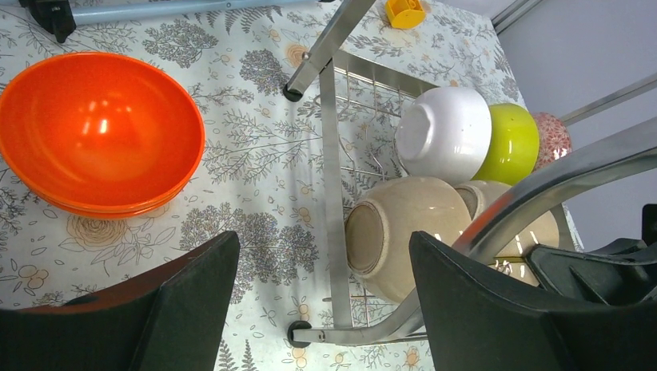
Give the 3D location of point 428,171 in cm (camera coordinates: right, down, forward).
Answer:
(10.1, -1.4, 34.5)

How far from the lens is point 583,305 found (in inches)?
2.64

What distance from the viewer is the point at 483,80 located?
63.2 cm

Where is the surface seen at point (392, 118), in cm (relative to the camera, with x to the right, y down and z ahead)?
(8.9, -9.2, 47.5)

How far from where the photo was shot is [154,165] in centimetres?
24.8

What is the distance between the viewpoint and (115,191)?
0.760ft

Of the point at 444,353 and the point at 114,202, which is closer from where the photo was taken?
the point at 444,353

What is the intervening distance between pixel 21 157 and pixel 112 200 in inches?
2.00

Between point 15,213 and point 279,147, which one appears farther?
point 279,147

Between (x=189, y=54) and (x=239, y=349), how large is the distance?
0.950 feet

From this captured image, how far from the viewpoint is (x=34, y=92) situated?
0.21m

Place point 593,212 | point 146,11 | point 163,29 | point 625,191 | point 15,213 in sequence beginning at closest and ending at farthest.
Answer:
point 15,213
point 146,11
point 163,29
point 625,191
point 593,212

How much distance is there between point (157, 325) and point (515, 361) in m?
0.08

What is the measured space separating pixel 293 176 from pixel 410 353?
226 millimetres

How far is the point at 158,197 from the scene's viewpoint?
8.55 inches

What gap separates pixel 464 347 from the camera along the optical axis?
9.0cm

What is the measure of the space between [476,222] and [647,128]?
65 millimetres

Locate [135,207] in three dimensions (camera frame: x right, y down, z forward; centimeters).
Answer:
(-11.8, 1.3, 20.9)

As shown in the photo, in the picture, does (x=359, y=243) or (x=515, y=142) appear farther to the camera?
(x=515, y=142)

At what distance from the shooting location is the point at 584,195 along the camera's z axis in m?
0.66

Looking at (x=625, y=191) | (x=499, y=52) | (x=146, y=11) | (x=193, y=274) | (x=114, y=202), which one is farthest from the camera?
(x=499, y=52)

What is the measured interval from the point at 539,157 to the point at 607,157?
315 mm

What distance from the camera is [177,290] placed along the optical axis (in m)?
0.09
